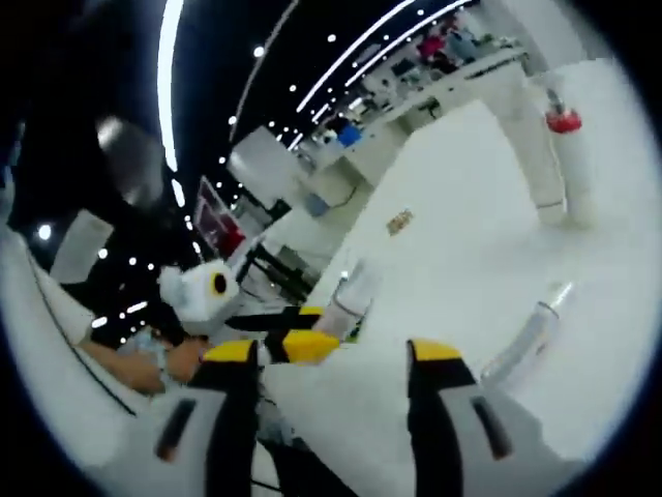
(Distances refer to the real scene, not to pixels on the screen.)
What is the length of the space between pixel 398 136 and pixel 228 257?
98.63 inches

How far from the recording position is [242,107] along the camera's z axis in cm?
306.1

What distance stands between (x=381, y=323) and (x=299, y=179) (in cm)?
441.3

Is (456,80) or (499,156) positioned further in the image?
(456,80)

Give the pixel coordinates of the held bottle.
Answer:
(350,292)

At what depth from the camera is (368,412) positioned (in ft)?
0.65

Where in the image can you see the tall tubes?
[528,344]

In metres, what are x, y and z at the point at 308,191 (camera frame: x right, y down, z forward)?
(-0.488, -1.141, 4.381)

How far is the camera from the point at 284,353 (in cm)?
17.2

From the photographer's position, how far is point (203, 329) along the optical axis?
0.18m

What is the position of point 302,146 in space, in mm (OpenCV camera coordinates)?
(-761, -2547, 5104)

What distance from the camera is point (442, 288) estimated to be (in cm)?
25.5

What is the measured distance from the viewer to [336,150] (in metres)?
3.13

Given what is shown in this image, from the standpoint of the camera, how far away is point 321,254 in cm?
218.2

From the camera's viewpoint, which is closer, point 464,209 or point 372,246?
point 464,209

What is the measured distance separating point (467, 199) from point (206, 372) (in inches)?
16.28

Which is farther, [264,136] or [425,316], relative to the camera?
[264,136]

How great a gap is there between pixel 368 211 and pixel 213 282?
1.677 ft

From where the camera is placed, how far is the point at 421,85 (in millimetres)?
3855
